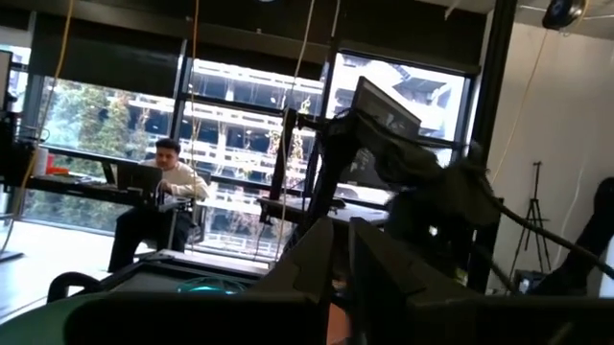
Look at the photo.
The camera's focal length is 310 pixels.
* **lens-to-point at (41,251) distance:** 8.3 feet.
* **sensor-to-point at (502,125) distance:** 10.3 feet.
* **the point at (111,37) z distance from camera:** 10.0 feet.
